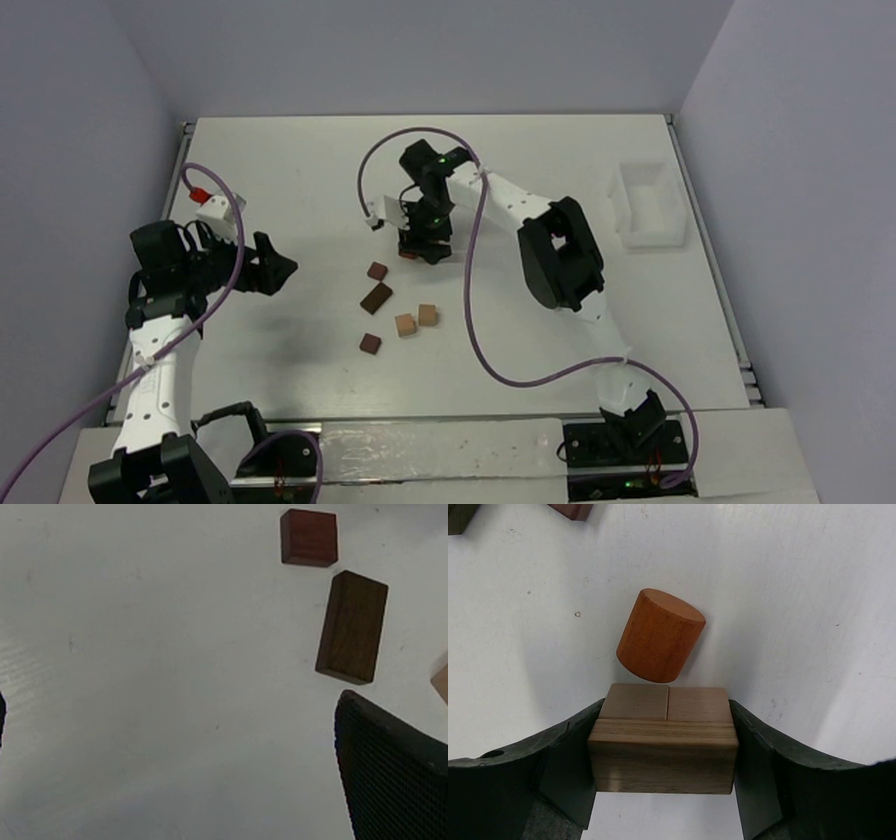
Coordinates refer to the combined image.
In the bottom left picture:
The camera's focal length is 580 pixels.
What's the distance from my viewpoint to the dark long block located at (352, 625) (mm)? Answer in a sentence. The dark long block located at (352, 625) lies at roughly 326 millimeters from the camera.
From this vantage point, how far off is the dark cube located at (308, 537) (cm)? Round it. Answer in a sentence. In this image, the depth of the dark cube located at (308, 537) is roughly 33 centimeters.
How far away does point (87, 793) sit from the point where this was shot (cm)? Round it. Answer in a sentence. The range from the camera to point (87, 793) is 28 centimeters.
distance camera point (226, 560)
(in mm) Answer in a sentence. The z-distance from the camera to point (226, 560) is 322 millimeters.
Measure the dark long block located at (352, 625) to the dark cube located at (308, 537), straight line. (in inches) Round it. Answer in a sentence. The Euclidean distance from the dark long block located at (352, 625) to the dark cube located at (308, 537) measures 2 inches.
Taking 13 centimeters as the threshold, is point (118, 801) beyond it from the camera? yes
